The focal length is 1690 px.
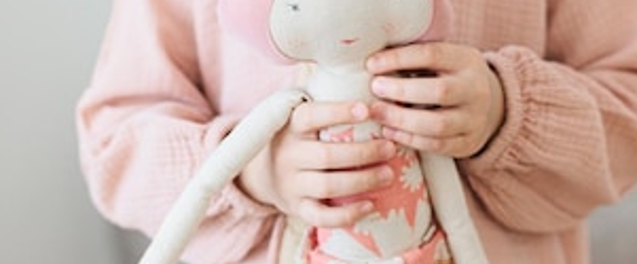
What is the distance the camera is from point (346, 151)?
92 centimetres

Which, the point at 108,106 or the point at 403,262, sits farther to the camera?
the point at 108,106

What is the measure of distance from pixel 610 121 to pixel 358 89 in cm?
22

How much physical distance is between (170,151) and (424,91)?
0.20 m

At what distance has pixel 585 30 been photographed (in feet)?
3.60

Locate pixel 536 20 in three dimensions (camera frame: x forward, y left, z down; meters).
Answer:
(1.08, -0.14, -0.07)

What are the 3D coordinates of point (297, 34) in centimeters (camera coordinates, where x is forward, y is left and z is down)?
(90, 1, -5)

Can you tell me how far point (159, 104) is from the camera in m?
1.09

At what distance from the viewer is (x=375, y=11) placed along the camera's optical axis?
0.89 m

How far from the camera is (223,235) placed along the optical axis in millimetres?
1069

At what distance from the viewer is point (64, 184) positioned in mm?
2110

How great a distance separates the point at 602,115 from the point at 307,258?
0.22m

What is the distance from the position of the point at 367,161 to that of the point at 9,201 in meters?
1.24

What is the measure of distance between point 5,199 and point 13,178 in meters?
0.03

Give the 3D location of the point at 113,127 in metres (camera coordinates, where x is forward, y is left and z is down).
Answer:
(1.10, 0.13, 0.00)

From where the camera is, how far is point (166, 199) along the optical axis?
3.48ft

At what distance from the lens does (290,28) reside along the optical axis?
90 cm

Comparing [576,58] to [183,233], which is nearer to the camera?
[183,233]

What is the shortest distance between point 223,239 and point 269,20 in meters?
0.21

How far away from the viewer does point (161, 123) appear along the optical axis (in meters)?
1.05
